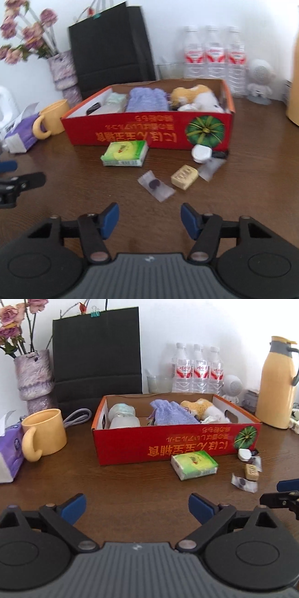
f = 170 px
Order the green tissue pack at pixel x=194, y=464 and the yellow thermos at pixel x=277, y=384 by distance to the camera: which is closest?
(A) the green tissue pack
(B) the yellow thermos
(A)
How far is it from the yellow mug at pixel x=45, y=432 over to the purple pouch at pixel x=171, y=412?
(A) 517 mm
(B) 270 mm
(B)
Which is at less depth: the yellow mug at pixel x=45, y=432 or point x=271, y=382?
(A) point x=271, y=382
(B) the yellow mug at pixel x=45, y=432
(B)
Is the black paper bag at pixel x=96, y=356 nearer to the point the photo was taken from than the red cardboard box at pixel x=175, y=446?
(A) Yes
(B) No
(B)
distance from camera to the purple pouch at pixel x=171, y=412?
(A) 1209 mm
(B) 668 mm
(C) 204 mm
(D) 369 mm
(D)
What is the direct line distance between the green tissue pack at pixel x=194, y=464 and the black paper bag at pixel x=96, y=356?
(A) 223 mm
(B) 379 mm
(B)
